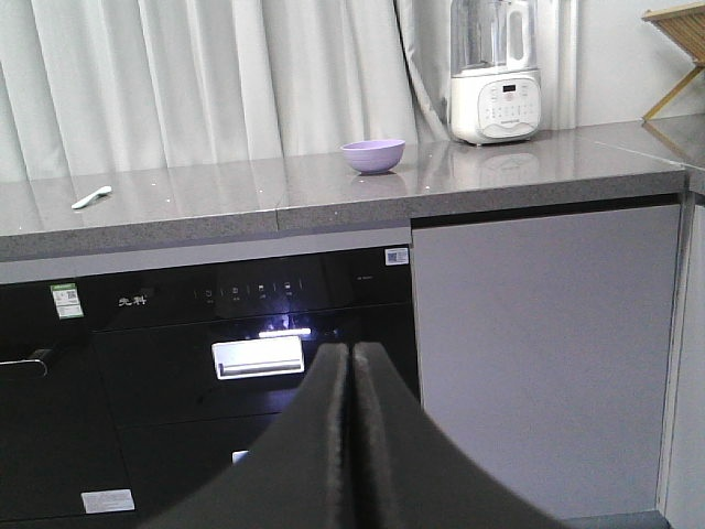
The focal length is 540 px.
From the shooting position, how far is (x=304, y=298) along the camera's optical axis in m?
1.003

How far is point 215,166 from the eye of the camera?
149.3cm

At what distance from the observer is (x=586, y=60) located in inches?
58.38

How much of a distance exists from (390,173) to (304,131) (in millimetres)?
482

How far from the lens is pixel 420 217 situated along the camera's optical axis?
3.093 ft

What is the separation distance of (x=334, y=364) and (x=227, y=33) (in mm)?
1522

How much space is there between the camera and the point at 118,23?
4.735 ft

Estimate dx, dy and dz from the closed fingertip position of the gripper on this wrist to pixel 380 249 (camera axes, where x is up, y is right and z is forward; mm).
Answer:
(25, 48, 855)

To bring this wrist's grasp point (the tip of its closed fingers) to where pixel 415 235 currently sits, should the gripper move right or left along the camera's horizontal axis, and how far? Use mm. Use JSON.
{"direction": "right", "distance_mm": 109}

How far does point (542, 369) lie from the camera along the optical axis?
3.448 feet

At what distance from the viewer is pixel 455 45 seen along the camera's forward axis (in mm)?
1466

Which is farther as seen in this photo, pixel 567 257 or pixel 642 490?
pixel 642 490

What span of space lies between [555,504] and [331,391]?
1.253m

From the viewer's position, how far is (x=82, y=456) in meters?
1.099

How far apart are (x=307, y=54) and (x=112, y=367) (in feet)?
3.051

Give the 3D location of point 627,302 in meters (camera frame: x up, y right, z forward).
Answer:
(-0.101, 0.494, 1.005)

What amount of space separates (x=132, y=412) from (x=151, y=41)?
0.941 m

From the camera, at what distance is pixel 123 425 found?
3.542 ft

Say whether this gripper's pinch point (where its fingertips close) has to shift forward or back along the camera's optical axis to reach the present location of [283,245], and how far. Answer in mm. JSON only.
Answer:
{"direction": "forward", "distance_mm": 846}

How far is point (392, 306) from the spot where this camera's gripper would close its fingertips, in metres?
0.897

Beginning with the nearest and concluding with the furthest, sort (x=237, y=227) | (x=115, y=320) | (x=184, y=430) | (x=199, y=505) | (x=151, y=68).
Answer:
(x=199, y=505), (x=237, y=227), (x=115, y=320), (x=184, y=430), (x=151, y=68)

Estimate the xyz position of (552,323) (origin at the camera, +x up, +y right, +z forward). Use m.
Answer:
(-0.141, 0.365, 1.020)

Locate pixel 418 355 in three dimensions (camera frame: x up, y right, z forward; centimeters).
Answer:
(-20.5, 12.2, 104.3)

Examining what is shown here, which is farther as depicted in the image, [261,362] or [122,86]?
[122,86]

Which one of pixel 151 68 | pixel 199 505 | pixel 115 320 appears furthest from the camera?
pixel 151 68

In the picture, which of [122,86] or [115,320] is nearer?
[115,320]

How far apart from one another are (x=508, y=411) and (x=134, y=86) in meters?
1.242
